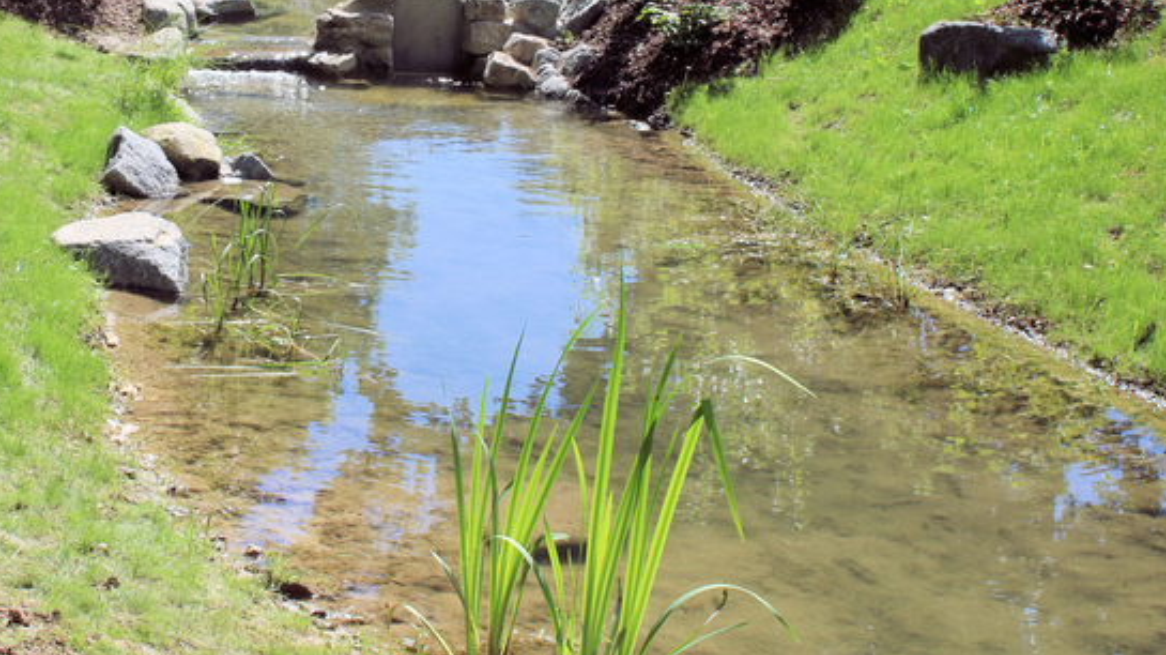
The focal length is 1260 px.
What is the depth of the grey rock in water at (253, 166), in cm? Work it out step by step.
Edges: (232, 170), (272, 173)
True size: about 33.7 cm
Size in pixels = sqrt((272 - 232)^2 + (173 - 170)^2) = 40 px
Distance from the camera = focal length * true size / size in pixels = 1260 * 33.7 / 40 = 1061.5 cm
